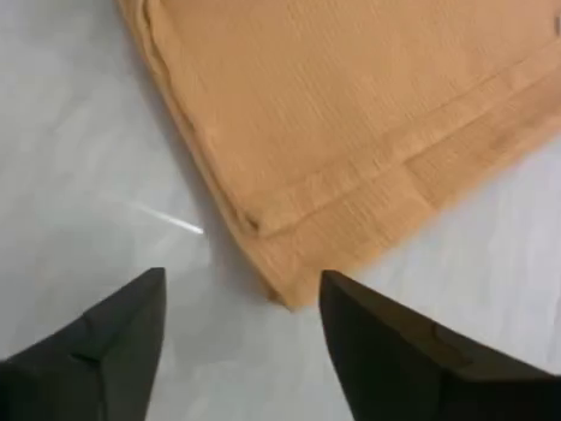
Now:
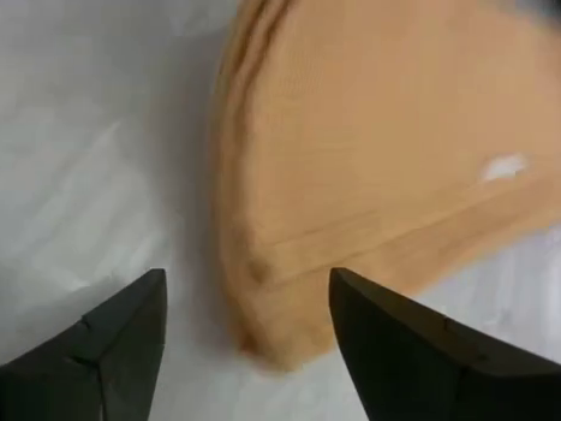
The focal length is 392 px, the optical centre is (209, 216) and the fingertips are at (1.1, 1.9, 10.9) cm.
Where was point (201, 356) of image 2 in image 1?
[226, 297]
